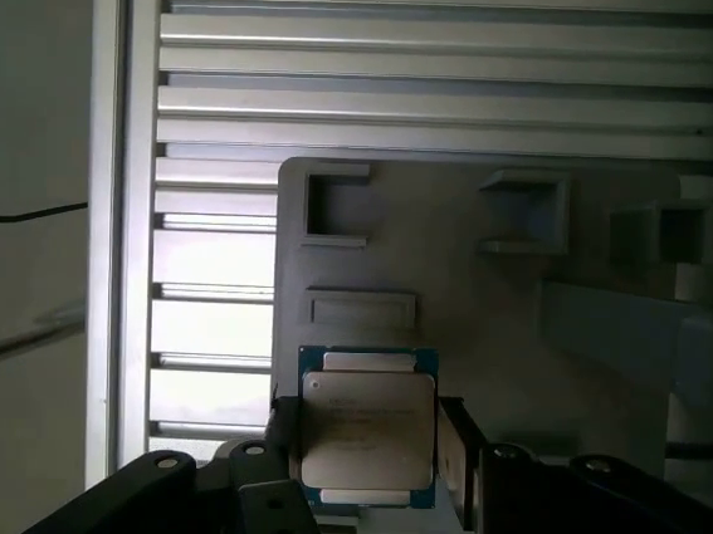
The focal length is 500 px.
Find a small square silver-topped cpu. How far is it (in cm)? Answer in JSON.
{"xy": [369, 420], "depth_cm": 15.7}
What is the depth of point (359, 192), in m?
0.268
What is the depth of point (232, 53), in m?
0.273
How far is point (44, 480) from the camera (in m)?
1.138
